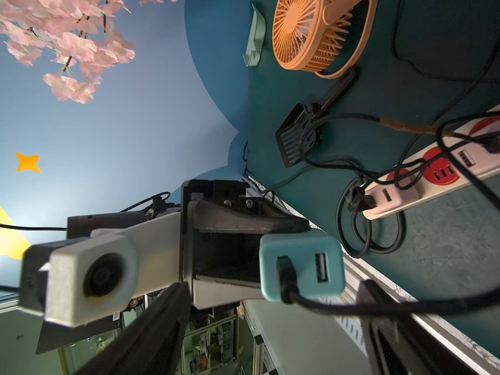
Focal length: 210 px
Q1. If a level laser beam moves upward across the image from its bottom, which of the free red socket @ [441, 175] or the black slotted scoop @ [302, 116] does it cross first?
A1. the free red socket

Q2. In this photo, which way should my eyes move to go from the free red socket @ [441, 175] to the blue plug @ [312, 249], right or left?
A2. left

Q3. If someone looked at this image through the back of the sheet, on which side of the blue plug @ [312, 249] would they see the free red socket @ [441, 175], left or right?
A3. left

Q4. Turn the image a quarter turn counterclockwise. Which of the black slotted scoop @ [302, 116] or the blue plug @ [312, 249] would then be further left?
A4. the black slotted scoop

